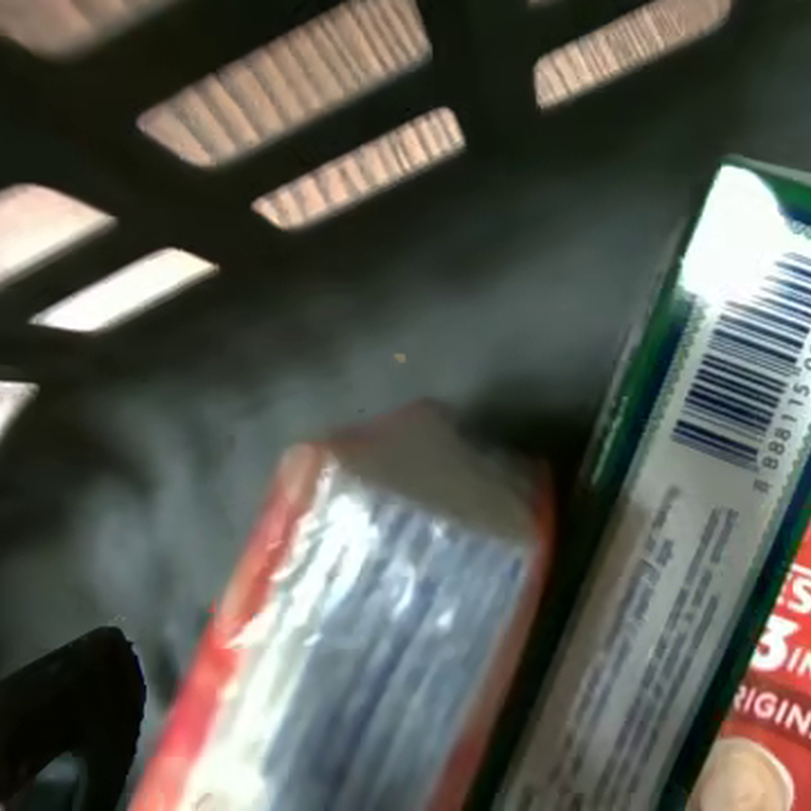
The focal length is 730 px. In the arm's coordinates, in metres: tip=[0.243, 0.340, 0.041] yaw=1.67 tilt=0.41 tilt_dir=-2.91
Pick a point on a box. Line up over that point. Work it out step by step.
Box: at (640, 609)
Where the gripper would land: (499, 665)
Error right in the image ≈ 0.016 m
Error up in the image ≈ 0.012 m
Image right, in the arm's axes = (cos(yaw), sin(yaw)) = (cos(1.67), sin(1.67)) = (-0.099, 0.995)
Image up, in the arm's axes = (-sin(yaw), cos(yaw)) = (-0.995, -0.099)
Move = error right · image right + error up · image up = 0.016 · (-0.099, 0.995) + 0.012 · (-0.995, -0.099) = (-0.014, 0.015) m
Target = tip + move = (0.243, 0.340) + (-0.014, 0.015) = (0.229, 0.355) m
Distance to move = √((-0.014)² + 0.015²) = 0.021 m
Lined up before moving (within 0.02 m)? 0.021 ≥ 0.02, so no
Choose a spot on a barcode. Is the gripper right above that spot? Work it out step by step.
Barcode: at (755, 359)
Where the gripper would land: (499, 665)
Error right in the image ≈ 0.028 m
Error up in the image ≈ 0.040 m
Image right, in the arm's axes = (cos(yaw), sin(yaw)) = (cos(1.67), sin(1.67)) = (-0.099, 0.995)
Image up, in the arm's axes = (-sin(yaw), cos(yaw)) = (-0.995, -0.099)
Move = error right · image right + error up · image up = 0.028 · (-0.099, 0.995) + 0.040 · (-0.995, -0.099) = (-0.043, 0.024) m
Target = tip + move = (0.243, 0.340) + (-0.043, 0.024) = (0.200, 0.364) m
Distance to move = √((-0.043)² + 0.024²) = 0.049 m
Lined up (within 0.02 m)? 0.049 ≥ 0.02, so no
